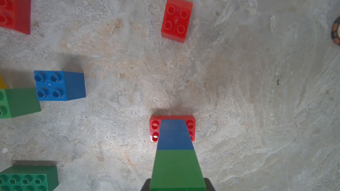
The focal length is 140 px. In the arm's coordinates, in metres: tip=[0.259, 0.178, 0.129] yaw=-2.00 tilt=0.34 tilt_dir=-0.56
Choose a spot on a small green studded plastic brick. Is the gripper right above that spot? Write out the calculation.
Small green studded plastic brick: pixel (177, 171)
Going straight down, the gripper lands at: (178, 182)
Gap right in the image ≈ -0.001 m
Gap up in the image ≈ 0.013 m
Image right, in the arm's axes = (cos(yaw), sin(yaw)) = (cos(-2.00), sin(-2.00)) = (-0.416, -0.909)
Image up, in the arm's axes = (-sin(yaw), cos(yaw)) = (0.909, -0.416)
Move = gap right × image right + gap up × image up = -0.001 × (-0.416, -0.909) + 0.013 × (0.909, -0.416) = (0.012, -0.004) m
Goal = tip + move = (0.259, 0.178) + (0.012, -0.004) = (0.271, 0.174) m
Distance to move = √(0.012² + (-0.004)²) = 0.013 m
Lined up (within 0.02 m)? 0.013 < 0.02, so yes
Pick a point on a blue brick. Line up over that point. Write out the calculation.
Blue brick: pixel (174, 137)
Going straight down, the gripper lands at: (178, 182)
Gap right in the image ≈ -0.003 m
Gap up in the image ≈ 0.016 m
Image right, in the arm's axes = (cos(yaw), sin(yaw)) = (cos(-2.00), sin(-2.00)) = (-0.416, -0.909)
Image up, in the arm's axes = (-sin(yaw), cos(yaw)) = (0.909, -0.416)
Move = gap right × image right + gap up × image up = -0.003 × (-0.416, -0.909) + 0.016 × (0.909, -0.416) = (0.016, -0.004) m
Goal = tip + move = (0.259, 0.178) + (0.016, -0.004) = (0.275, 0.174) m
Distance to move = √(0.016² + (-0.004)²) = 0.016 m
Lined up already (within 0.02 m)? 0.016 < 0.02, so yes
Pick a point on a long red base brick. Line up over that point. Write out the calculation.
Long red base brick: pixel (154, 129)
Going straight down, the gripper lands at: (178, 182)
Gap right in the image ≈ -0.029 m
Gap up in the image ≈ 0.006 m
Image right, in the arm's axes = (cos(yaw), sin(yaw)) = (cos(-2.00), sin(-2.00)) = (-0.416, -0.909)
Image up, in the arm's axes = (-sin(yaw), cos(yaw)) = (0.909, -0.416)
Move = gap right × image right + gap up × image up = -0.029 × (-0.416, -0.909) + 0.006 × (0.909, -0.416) = (0.018, 0.024) m
Goal = tip + move = (0.259, 0.178) + (0.018, 0.024) = (0.277, 0.202) m
Distance to move = √(0.018² + 0.024²) = 0.030 m
Lined up already (within 0.02 m)? 0.030 ≥ 0.02, so no
